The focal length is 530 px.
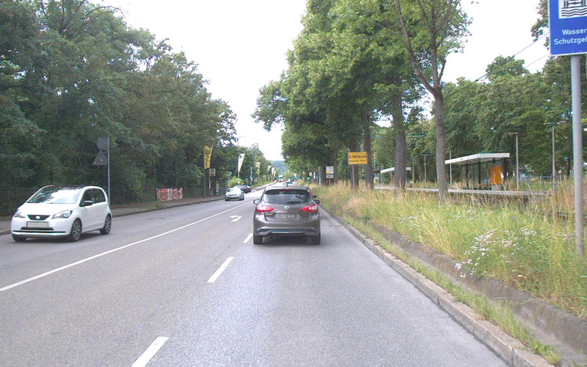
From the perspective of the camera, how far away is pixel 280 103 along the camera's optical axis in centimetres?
3847

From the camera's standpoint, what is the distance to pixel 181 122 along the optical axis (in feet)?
153

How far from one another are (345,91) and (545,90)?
92.1ft

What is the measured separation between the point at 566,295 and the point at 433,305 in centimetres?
215

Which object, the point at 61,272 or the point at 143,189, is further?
the point at 143,189

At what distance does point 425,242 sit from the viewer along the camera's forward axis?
33.2 feet

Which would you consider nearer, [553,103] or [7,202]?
[7,202]

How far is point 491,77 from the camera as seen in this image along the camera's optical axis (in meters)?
49.9

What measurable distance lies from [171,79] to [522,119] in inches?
1159

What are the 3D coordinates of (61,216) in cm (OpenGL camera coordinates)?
(-631, -85, -1462)

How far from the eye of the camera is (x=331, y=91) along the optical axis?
76.0 ft

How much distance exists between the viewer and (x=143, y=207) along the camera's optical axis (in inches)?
1365

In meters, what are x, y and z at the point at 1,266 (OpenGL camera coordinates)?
(-5.32, -1.44, -9.83)

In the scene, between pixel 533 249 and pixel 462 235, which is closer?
pixel 533 249

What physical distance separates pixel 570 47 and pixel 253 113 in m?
34.0

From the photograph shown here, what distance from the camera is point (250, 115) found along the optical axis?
127ft

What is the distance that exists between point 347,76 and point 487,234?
13.4 m

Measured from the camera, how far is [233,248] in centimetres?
1300

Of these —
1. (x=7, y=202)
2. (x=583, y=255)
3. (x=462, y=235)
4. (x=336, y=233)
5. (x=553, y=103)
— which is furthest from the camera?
(x=553, y=103)

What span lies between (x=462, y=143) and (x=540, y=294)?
5486 centimetres

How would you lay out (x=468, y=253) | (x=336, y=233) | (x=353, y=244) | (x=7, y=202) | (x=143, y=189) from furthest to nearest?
(x=143, y=189)
(x=7, y=202)
(x=336, y=233)
(x=353, y=244)
(x=468, y=253)

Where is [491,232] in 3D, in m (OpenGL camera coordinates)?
(2.70, -0.63, -7.22)

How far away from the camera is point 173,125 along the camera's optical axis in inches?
1518
